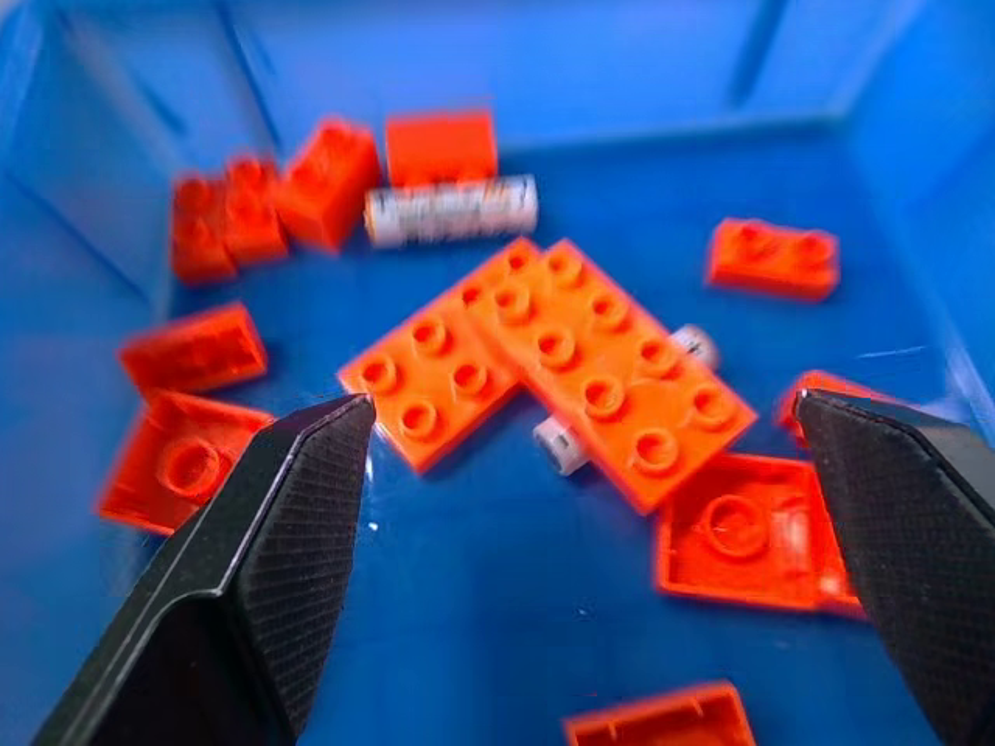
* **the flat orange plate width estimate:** 3.4 centimeters.
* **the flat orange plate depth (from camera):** 14.4 centimeters.
